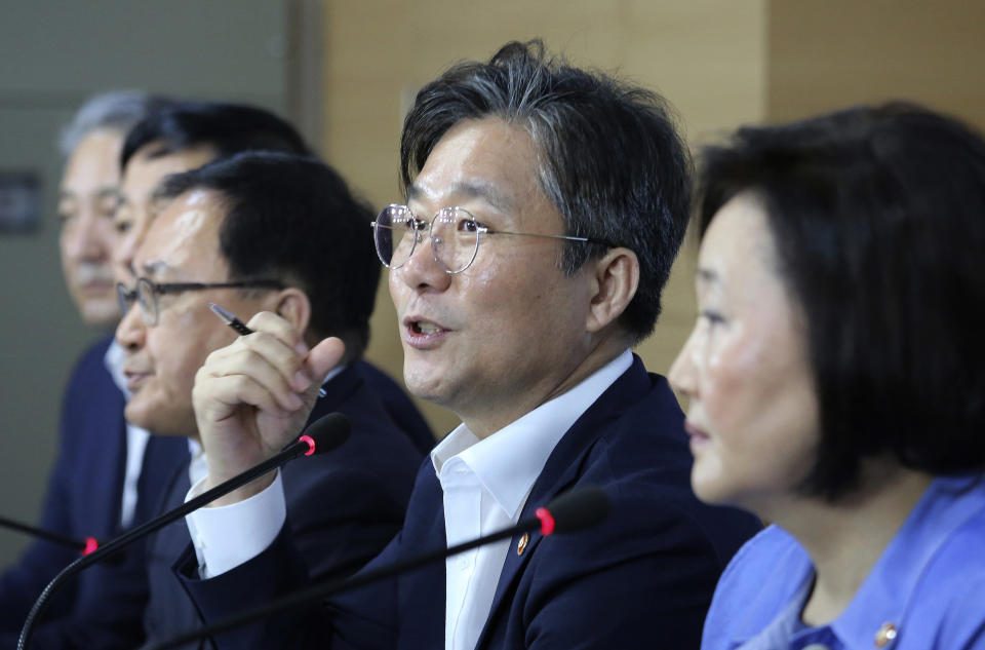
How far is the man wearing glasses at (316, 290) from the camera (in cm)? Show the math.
Opposite edges: (267, 151), (310, 575)
Actual size ≈ 32.9 cm
Size in pixels = √((310 - 267)² + (575 - 151)²) = 426 px
Focal length ≈ 4990 px
Distance from the camera = focal length × actual size / size in pixels = 4990 × 32.9 / 426 = 385.4 cm
